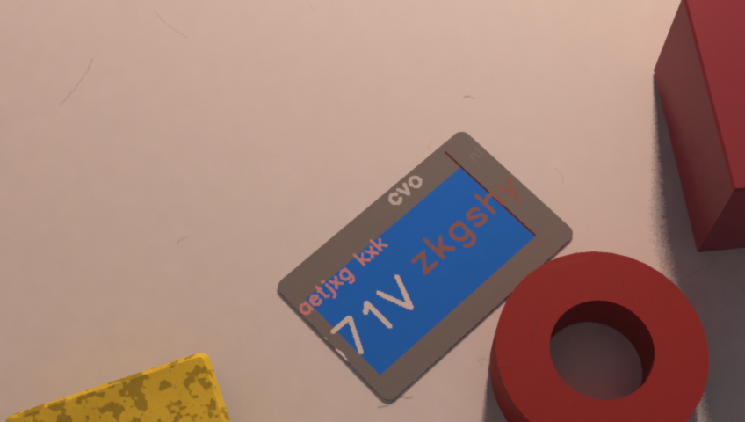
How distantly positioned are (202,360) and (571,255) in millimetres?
119

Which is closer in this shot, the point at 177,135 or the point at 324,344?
the point at 324,344

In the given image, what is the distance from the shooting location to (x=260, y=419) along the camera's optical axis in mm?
412

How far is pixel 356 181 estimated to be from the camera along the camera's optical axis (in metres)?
0.448

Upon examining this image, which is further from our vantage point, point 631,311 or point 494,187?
point 494,187

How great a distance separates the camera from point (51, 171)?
0.448m

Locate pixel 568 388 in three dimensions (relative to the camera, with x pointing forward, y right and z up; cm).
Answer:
(39.9, 5.9, -5.3)

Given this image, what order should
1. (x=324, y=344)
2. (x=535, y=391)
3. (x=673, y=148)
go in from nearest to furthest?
(x=535, y=391), (x=324, y=344), (x=673, y=148)

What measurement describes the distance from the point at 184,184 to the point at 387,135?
2.80 inches

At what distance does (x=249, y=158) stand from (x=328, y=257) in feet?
0.150

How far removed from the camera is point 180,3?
0.478m

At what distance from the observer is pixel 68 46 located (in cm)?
47.0

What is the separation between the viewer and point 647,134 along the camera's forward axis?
45.8 centimetres

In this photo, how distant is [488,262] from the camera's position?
0.436 meters

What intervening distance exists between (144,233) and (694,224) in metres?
0.181

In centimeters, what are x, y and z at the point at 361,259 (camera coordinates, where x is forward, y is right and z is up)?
(43.5, -0.4, -1.6)

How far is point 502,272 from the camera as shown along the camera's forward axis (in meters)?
0.434

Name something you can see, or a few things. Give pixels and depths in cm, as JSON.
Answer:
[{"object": "card", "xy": [424, 264], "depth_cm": 43.5}]
